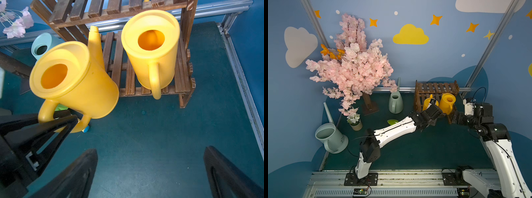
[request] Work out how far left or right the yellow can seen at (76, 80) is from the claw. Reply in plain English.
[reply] From here, 3.9 in to the left.
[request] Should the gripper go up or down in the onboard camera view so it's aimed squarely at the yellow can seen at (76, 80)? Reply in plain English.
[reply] Go up to aim at the yellow can seen at (76, 80).
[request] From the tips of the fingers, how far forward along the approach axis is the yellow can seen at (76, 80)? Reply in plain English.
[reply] Looks like 3.1 in.
